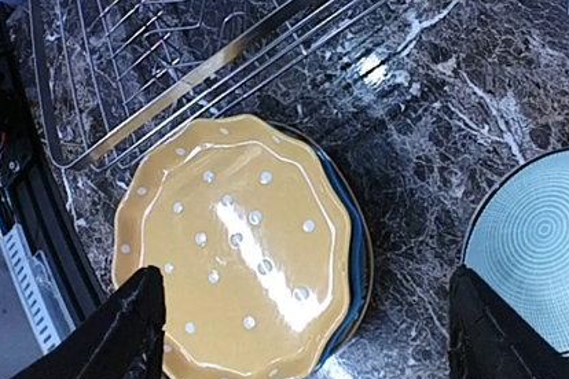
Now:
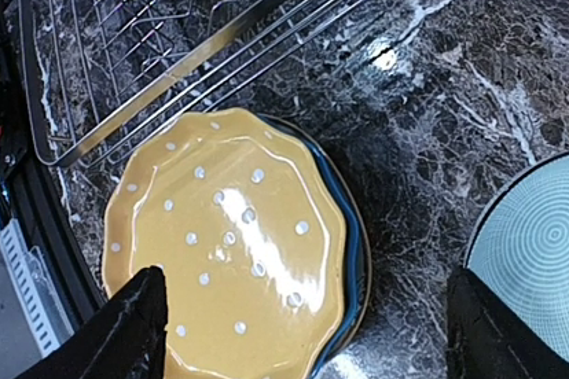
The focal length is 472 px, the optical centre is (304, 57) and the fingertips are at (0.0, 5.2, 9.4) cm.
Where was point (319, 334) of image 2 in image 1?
[325, 326]
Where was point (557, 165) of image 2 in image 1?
[545, 164]
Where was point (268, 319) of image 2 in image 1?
[276, 313]
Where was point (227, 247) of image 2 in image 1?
[235, 247]
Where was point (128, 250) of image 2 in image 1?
[138, 251]
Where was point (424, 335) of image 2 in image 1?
[422, 328]
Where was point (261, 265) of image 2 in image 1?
[269, 262]
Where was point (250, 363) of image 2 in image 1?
[259, 356]
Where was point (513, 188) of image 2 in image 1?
[504, 185]
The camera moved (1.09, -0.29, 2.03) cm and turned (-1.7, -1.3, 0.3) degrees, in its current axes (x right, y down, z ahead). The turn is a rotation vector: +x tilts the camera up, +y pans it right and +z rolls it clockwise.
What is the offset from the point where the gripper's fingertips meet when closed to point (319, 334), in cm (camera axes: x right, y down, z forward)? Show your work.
Same point in image 1: (325, 326)
Lens distortion: too large to triangulate
Depth by eye ≈ 22.4 cm
Right of the camera ≈ 0.8 cm
Down from the camera ≈ 15.0 cm
From the fingertips = (right, down, depth) - fingertips = (0.8, 15.0, 22.4) - (0.0, 5.2, 9.4) = (0.8, 9.8, 13.0) cm
Would closing now pinch that exact spot? no
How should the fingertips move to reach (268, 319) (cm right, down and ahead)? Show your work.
Same point in image 1: (276, 313)
Lens distortion: large, but it mostly cancels out here
Corrected for the turn = (276, 313) rotated by (1.7, 1.3, -0.3) degrees = (288, 295)
Disparity in y = 295 - 319 = -24 px
Pixels from centre = 295 - 57 = 238 px
Depth = (focal length × move down - pixels from centre × move ahead) / disparity = (472 × (-0.29) - 238 × 2.03) / (-24) = (-136.88 - 483.14) / (-24) = -620.02 / (-24) = 25.8 cm
Right of the camera ≈ -2.2 cm
Down from the camera ≈ 16.1 cm
From the fingertips = (right, down, depth) - fingertips = (-2.2, 16.1, 25.8) - (0.0, 5.2, 9.4) = (-2.2, 10.9, 16.4) cm
Would closing now pinch that exact spot? no
